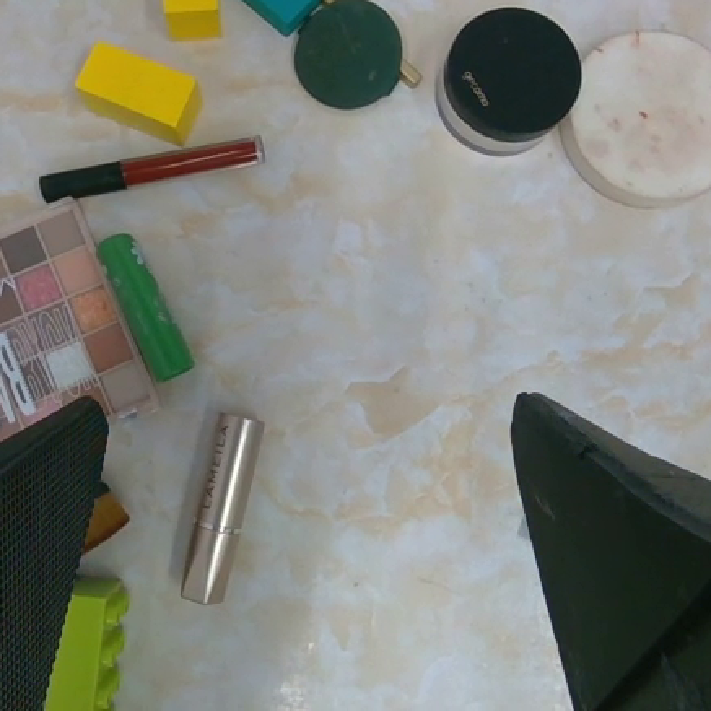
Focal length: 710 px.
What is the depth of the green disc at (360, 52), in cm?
34.2
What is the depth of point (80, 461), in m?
0.13
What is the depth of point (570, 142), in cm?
33.6
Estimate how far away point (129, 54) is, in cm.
31.5
